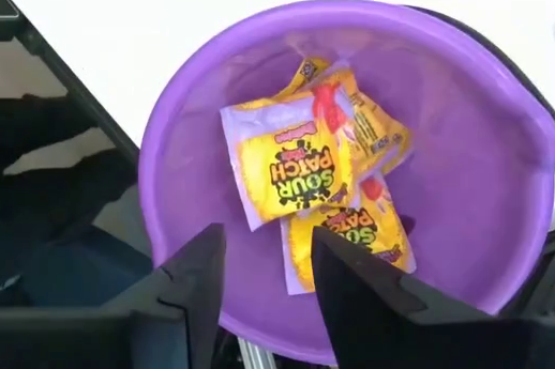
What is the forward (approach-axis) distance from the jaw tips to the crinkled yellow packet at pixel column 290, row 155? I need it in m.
0.092 meters.
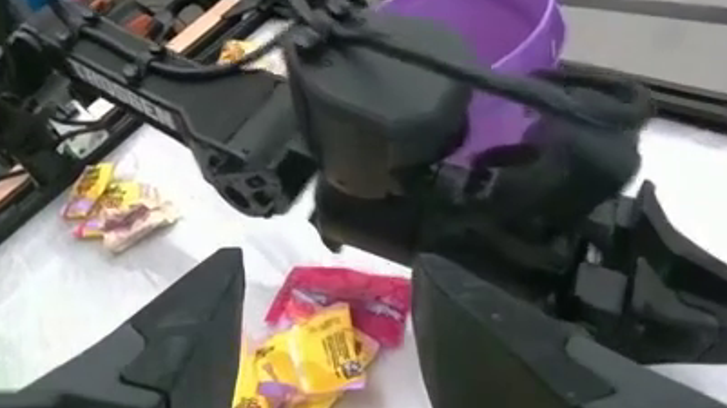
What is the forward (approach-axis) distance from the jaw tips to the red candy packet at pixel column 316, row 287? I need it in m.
0.287 meters.
